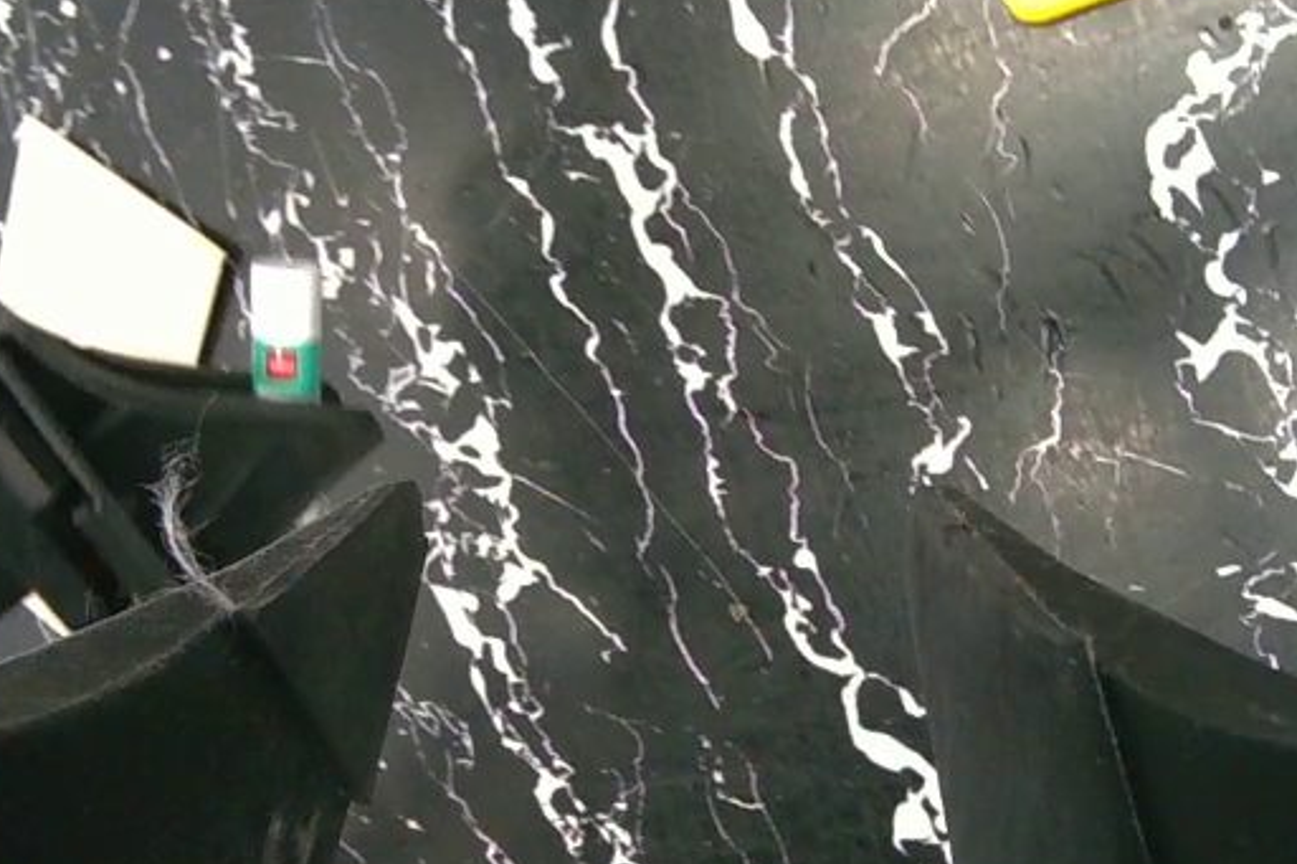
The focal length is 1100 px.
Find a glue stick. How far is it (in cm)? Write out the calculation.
Position in the image: (282, 287)
Endpoints: (284, 262), (284, 401)
Size in pixels = 401 - 262 = 139 px
True size ≈ 4.2 cm
Distance from the camera = focal length * true size / size in pixels = 1100 * 4.2 / 139 = 33.2 cm
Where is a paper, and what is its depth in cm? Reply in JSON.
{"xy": [110, 269], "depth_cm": 43.5}
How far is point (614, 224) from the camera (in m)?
0.352
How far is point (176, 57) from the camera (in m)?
0.400
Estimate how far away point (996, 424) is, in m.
0.323
